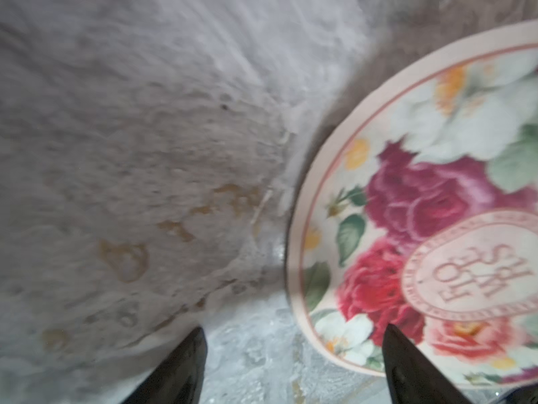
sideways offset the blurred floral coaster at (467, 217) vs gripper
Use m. From here, 0.078 meters right.
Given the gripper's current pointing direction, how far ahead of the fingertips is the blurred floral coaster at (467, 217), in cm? 2.7 centimeters more.
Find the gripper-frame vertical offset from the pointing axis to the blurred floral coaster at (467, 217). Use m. It's 0.037 meters up in the gripper's frame.
